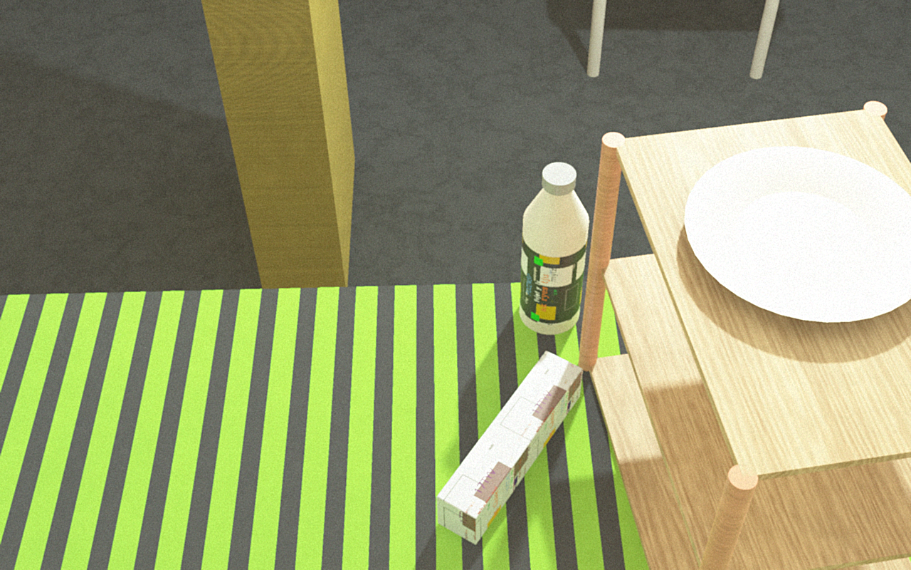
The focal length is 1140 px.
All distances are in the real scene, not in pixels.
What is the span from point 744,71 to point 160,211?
4.513ft

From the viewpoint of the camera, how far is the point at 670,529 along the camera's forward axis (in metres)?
0.992

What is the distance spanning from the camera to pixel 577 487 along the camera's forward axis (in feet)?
3.376

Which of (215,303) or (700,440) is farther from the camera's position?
(215,303)

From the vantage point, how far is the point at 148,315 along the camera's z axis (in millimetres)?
1171

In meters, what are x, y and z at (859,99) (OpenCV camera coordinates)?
(0.924, -0.424, 2.615)

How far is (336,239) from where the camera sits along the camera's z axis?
211.2 cm

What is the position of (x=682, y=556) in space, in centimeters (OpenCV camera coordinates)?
(19.4, 23.1, 97.4)

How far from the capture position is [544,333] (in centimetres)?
114.7

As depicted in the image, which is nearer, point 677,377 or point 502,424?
point 677,377

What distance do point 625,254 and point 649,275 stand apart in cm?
131.8

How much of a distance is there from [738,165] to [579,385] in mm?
298

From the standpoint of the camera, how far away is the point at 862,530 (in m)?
0.831

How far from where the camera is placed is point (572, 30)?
2.802 metres

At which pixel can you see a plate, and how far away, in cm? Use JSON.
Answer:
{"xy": [804, 233], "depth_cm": 82.8}

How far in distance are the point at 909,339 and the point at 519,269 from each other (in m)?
1.525

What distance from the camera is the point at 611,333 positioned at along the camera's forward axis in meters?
1.146

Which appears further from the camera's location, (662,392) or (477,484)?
(477,484)
